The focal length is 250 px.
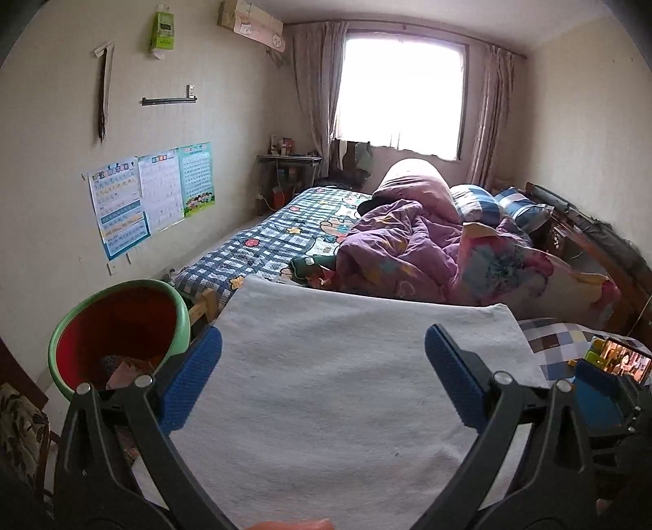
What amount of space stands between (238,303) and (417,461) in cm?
34.9

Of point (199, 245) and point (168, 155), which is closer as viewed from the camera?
point (168, 155)

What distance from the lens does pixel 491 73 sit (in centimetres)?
171.3

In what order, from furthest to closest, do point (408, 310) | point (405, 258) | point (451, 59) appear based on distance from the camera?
point (451, 59) > point (405, 258) > point (408, 310)

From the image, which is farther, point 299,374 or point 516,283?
point 516,283

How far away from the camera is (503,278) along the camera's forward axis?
2.200 feet

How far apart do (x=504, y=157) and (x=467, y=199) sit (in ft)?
4.12

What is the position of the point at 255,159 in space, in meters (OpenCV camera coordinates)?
(-0.791, -1.104, 2.667)

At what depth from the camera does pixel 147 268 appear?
152.9cm

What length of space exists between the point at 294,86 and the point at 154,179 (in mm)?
2065

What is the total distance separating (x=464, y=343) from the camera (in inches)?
13.55

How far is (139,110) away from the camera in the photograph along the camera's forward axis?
1097mm

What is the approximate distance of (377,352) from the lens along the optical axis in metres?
0.33

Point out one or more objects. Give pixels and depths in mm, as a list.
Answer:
- bin (118, 338): 325 mm
- grey cloth (346, 391): 273 mm

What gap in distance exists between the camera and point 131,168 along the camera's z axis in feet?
3.96

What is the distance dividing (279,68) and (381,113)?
4.602 ft

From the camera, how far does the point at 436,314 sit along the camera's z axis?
1.323 feet

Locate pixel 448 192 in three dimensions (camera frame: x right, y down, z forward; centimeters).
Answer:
(89.1, -45.6, 160.8)
